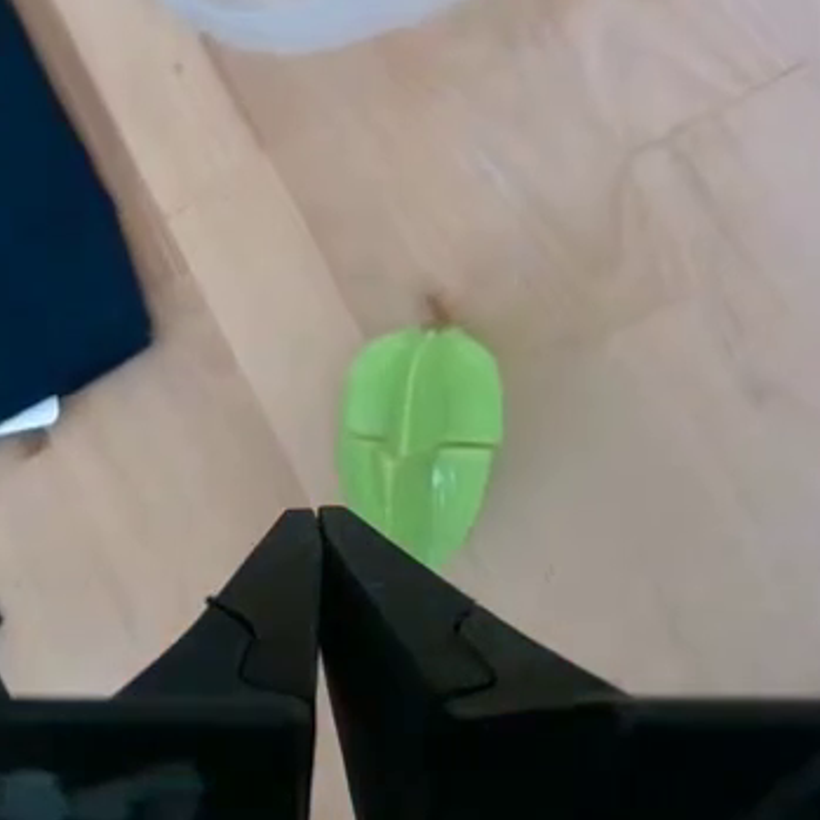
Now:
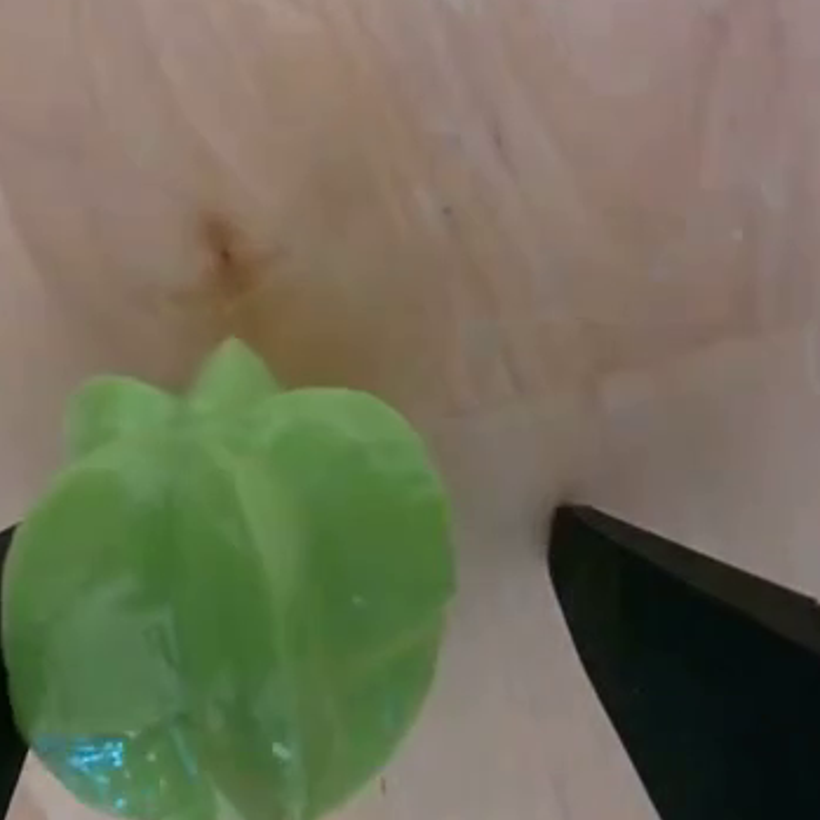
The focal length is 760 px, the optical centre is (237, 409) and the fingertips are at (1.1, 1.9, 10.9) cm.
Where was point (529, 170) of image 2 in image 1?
[557, 261]
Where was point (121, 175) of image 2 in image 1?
[390, 282]
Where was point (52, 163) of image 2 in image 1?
[362, 281]
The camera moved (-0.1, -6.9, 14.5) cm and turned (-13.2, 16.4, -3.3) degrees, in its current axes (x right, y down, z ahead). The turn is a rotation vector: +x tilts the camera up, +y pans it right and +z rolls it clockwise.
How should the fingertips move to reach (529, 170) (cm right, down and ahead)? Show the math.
Match in image 1: (557, 261)
Lens distortion: small
Corrected for the turn = (557, 261) rotated by (13.2, -16.4, 3.3) degrees = (348, 99)
Parallax in x = 348 - 529 = -181 px
Pixels from centre = 348 - 237 = 111 px
Depth = (focal length * move right - pixels from centre * move ahead) / parallax = (760 * (-0.1) - 111 * 14.5) / (-181) = (-76 - 1609.5) / (-181) = -1685.5 / (-181) = 9.3 cm
Right of the camera = (x - centre x) * depth / focal length = (529 - 237) * 9.3 / 760 = 3.6 cm
Down from the camera = (y - centre y) * depth / focal length = (170 - 409) * 9.3 / 760 = -2.9 cm
From the fingertips = (right, down, depth) - fingertips = (3.6, -2.9, 9.3) - (1.1, 1.9, 10.9) = (2.5, -4.8, -1.6) cm
Is that point where the fingertips would close? no
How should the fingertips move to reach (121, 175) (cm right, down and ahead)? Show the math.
Match in image 1: (390, 282)
Lens distortion: small
Corrected for the turn = (390, 282) rotated by (13.2, -16.4, 3.3) degrees = (185, 98)
Parallax in y = 98 - 175 = -77 px
Pixels from centre = 98 - 409 = -311 px
Depth = (focal length * move down - pixels from centre * move ahead) / parallax = (760 * (-6.9) - (-311) * 14.5) / (-77) = (-5244 - (-4509.5)) / (-77) = -734.5 / (-77) = 9.5 cm
Right of the camera = (x - centre x) * depth / focal length = (121 - 237) * 9.5 / 760 = -1.4 cm
Down from the camera = (y - centre y) * depth / focal length = (175 - 409) * 9.5 / 760 = -2.9 cm
From the fingertips = (right, down, depth) - fingertips = (-1.4, -2.9, 9.5) - (1.1, 1.9, 10.9) = (-2.5, -4.8, -1.4) cm
Is that point where the fingertips would close? no
